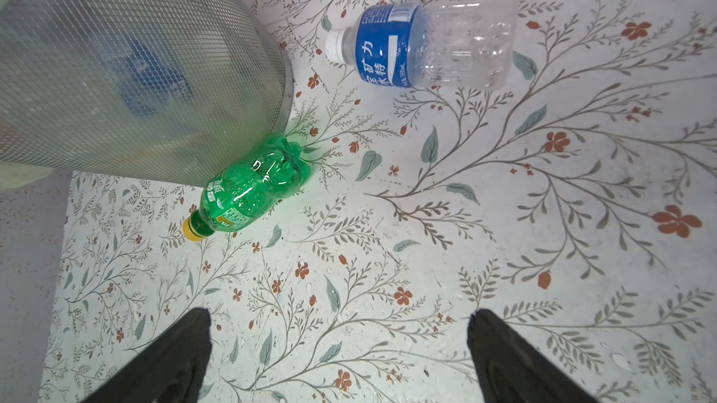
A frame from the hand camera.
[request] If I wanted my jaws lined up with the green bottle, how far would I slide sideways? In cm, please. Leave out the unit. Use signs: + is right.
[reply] -9.0
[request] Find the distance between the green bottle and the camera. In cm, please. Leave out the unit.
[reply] 26.4
